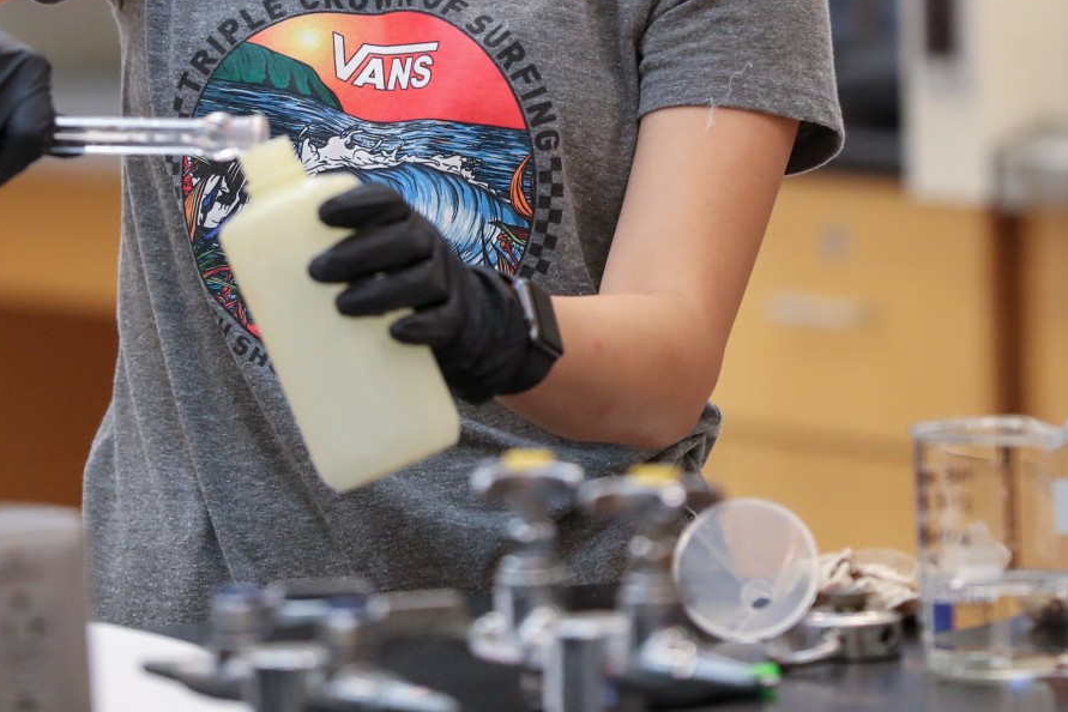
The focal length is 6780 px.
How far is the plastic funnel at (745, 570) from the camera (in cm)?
315.7
